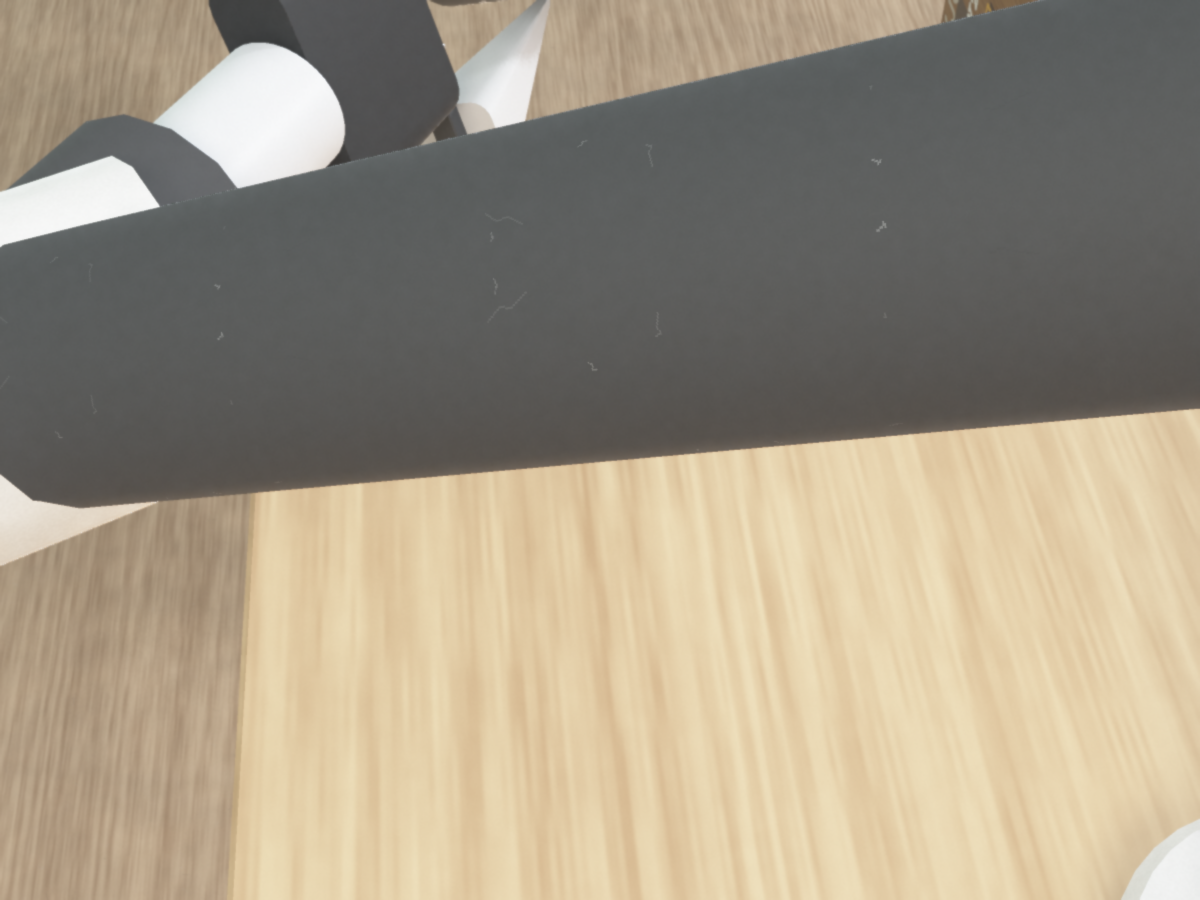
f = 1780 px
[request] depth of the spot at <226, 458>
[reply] Approx. 0.352 m.
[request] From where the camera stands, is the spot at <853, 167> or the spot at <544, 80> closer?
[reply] The spot at <853, 167>.
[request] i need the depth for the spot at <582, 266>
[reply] Approx. 0.284 m.
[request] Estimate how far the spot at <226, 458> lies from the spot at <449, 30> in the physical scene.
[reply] Approx. 1.694 m.
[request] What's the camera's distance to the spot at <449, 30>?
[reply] Approx. 1.977 m.
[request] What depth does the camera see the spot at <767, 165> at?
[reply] Approx. 0.266 m.
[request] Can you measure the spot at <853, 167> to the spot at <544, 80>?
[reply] Approx. 1.701 m.
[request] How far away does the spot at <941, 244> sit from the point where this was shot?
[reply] Approx. 0.248 m.
